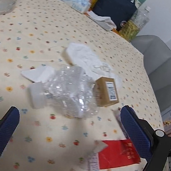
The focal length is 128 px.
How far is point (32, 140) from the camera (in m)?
0.123
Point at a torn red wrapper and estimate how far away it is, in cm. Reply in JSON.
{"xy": [117, 152], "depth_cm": 16.1}
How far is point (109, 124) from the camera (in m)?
0.195
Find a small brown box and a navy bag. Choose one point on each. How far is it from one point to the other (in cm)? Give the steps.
Small brown box: at (106, 91), depth ≈ 19.9 cm
Navy bag: at (117, 5), depth ≈ 58.1 cm
Difference across the image ≈ 43.2 cm
Depth difference = 58.1 − 19.9 = 38.2 cm
Distance = √(difference across the image² + depth difference²) = √(43.2² + 38.2²) = 57.7 cm
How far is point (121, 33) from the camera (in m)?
0.620
